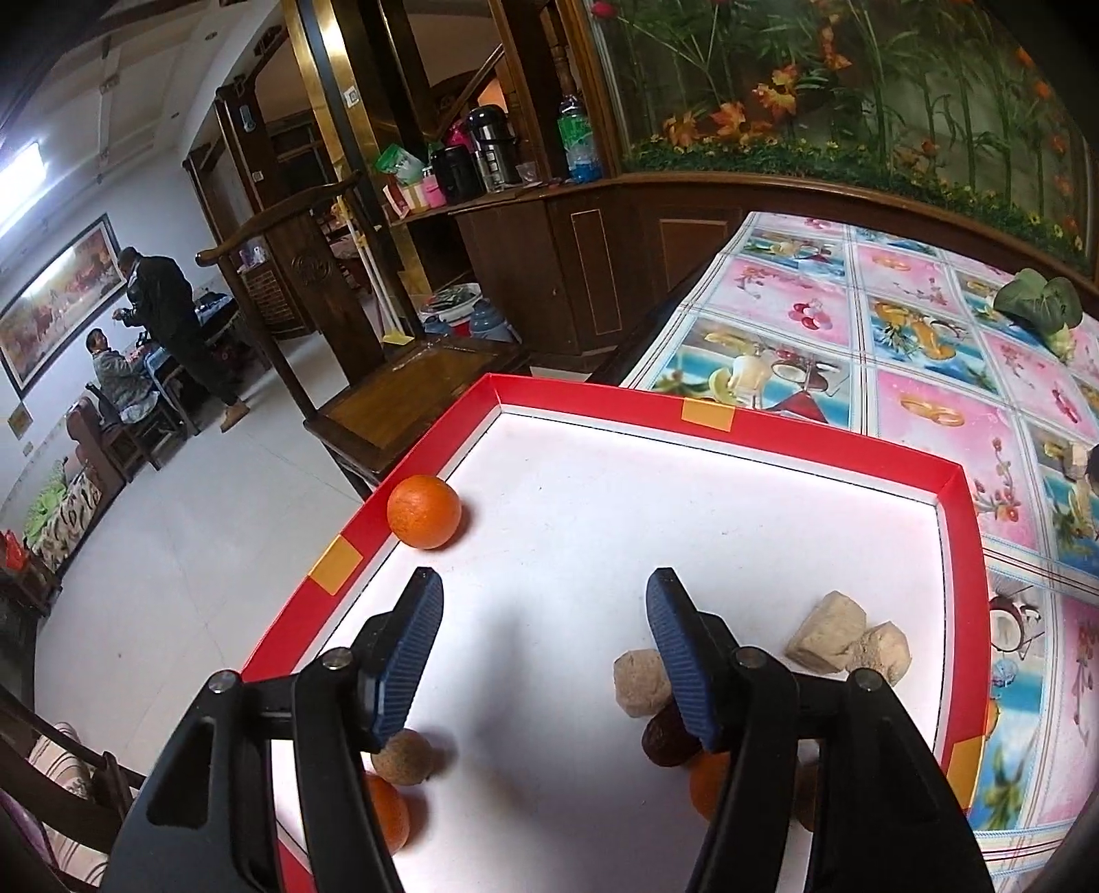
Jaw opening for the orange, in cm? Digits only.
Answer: 3.5
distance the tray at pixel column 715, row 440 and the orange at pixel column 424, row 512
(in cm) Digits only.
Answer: 13.9
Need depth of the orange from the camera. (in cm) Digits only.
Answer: 17.8
